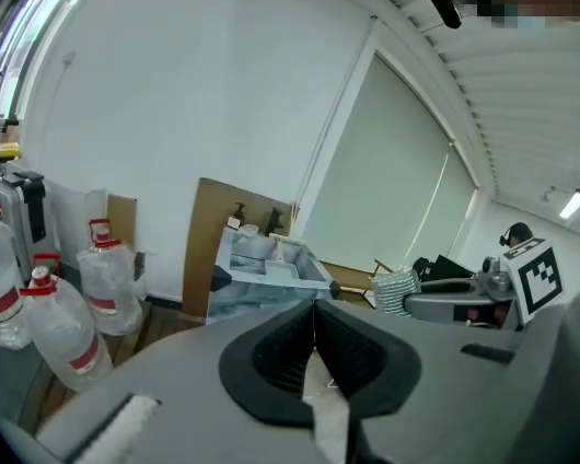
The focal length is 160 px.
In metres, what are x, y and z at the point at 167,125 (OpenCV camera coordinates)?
(-0.667, -0.549, 0.686)

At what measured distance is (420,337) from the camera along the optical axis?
0.051m

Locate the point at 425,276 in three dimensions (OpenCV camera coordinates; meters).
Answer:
(2.067, 0.731, 2.047)

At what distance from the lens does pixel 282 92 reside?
2.527 feet

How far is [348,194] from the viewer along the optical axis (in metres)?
1.340

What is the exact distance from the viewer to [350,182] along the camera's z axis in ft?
4.245

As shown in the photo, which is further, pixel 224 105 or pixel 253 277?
pixel 224 105

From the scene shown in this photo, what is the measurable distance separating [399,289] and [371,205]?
1475 millimetres

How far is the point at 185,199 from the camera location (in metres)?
0.871

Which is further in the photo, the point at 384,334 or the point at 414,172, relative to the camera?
the point at 414,172

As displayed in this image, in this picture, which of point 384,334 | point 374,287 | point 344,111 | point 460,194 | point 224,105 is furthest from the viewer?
point 460,194

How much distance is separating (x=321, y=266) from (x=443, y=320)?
0.710 meters

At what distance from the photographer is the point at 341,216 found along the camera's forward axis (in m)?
1.414

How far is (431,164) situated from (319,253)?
1769 mm

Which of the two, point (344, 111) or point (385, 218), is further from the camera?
point (385, 218)

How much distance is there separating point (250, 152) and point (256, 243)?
51.2 centimetres

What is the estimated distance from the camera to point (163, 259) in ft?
3.175

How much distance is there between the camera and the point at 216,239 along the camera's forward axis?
3.254ft

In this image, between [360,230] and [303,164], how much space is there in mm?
929

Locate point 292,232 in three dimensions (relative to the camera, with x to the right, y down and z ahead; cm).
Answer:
(1.8, 0.4, 111.1)

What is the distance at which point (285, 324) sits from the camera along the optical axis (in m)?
0.076

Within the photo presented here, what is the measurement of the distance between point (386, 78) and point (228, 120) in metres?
1.418

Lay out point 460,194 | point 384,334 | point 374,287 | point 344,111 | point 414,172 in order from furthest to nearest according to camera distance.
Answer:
point 460,194 > point 414,172 > point 344,111 > point 374,287 > point 384,334
